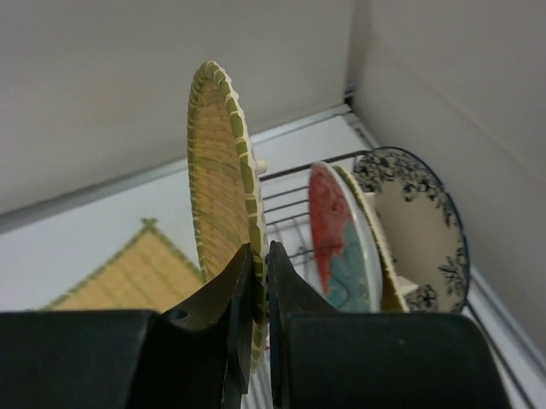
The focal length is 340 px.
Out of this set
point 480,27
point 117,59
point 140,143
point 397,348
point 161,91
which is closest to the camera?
point 397,348

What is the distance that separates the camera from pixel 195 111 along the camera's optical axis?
220mm

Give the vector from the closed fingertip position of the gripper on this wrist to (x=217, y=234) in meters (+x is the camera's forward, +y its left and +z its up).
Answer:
(0.082, 0.034, 0.000)

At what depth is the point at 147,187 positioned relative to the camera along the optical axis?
58.3cm

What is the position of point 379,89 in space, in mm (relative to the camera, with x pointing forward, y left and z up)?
(615, -191, 216)

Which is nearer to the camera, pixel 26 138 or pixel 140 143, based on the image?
pixel 26 138

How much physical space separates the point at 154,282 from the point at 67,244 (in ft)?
0.555

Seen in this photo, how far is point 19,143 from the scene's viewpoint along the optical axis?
1.618 feet

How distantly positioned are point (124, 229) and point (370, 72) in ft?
1.686

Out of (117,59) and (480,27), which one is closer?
(480,27)

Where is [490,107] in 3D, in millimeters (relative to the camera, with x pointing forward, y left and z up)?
(413, -268, 123)

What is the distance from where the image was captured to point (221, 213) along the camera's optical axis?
0.219 metres

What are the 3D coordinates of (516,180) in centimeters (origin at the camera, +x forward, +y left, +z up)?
(41.5, -30.1, 3.3)

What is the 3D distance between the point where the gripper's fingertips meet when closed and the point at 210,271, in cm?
11.4

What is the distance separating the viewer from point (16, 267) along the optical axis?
513 millimetres

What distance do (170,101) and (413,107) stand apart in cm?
39.4

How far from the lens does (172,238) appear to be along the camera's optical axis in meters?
0.528

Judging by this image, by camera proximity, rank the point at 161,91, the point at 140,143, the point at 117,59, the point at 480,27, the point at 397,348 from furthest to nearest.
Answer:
1. the point at 140,143
2. the point at 161,91
3. the point at 117,59
4. the point at 480,27
5. the point at 397,348

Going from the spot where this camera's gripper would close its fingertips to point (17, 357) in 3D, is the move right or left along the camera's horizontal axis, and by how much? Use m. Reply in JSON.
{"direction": "left", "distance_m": 0.019}

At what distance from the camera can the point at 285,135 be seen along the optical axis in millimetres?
632

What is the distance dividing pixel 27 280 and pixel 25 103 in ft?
0.848

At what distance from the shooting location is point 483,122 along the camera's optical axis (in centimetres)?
43.2

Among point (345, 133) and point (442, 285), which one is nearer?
point (442, 285)

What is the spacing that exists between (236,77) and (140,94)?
0.508 feet

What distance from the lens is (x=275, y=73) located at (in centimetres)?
58.2

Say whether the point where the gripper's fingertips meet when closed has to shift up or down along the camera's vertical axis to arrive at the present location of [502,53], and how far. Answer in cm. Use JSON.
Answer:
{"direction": "up", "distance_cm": 18.9}

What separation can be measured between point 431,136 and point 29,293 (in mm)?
654
